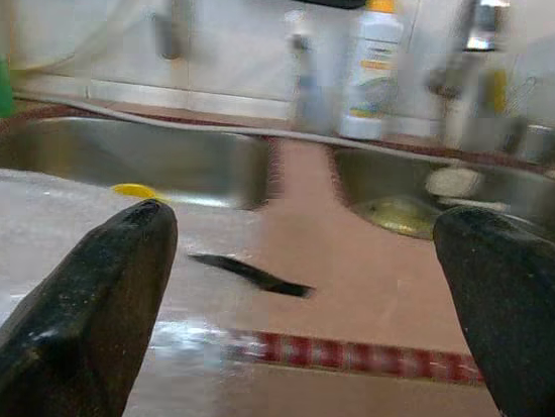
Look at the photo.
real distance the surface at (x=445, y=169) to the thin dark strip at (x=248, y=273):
50 cm
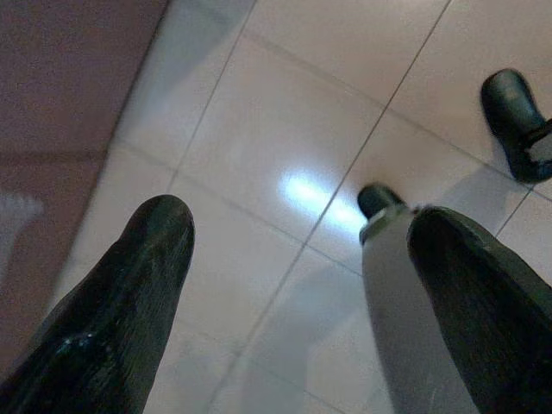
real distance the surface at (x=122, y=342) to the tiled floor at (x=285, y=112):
60 cm
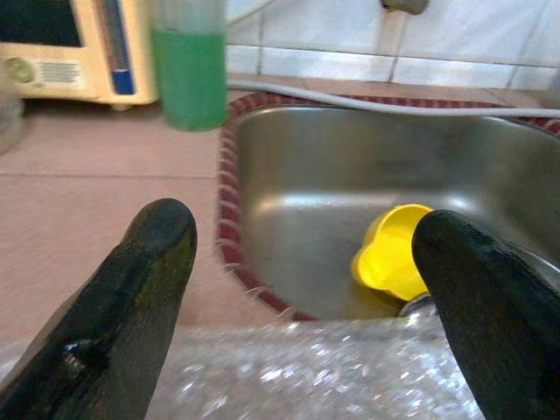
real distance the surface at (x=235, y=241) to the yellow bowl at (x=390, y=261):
23 cm
